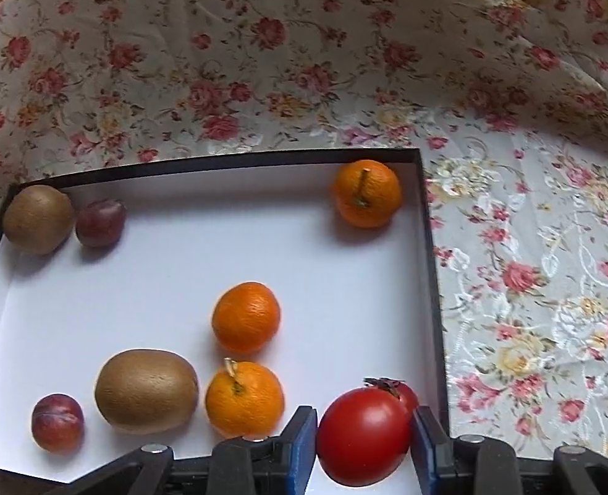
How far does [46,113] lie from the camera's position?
34.5cm

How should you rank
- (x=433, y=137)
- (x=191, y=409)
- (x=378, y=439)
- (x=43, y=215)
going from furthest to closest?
1. (x=433, y=137)
2. (x=43, y=215)
3. (x=191, y=409)
4. (x=378, y=439)

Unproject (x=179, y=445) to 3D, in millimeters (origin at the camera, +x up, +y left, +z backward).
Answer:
(-109, 74, -240)

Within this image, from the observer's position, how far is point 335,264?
290 mm

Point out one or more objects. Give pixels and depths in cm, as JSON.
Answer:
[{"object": "glossy round red tomato", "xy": [363, 443], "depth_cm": 12.4}, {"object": "shallow black-rimmed white cardboard box", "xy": [428, 252], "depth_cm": 25.0}]

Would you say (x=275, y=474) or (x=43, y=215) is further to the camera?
(x=43, y=215)

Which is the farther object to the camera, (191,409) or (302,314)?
(302,314)

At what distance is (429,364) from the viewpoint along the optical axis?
23.2 centimetres

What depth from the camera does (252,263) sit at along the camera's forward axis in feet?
0.978

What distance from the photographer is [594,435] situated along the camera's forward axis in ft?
0.695

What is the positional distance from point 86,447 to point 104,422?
2.1 cm

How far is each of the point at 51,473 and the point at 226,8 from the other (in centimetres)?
34.9

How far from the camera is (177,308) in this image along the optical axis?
0.943ft

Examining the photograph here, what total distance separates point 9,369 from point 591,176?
46.3cm

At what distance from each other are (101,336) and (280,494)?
229mm

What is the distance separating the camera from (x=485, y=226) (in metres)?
0.295

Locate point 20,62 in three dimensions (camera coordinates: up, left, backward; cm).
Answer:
(14.7, 22.0, -28.5)

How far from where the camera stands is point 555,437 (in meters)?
0.216
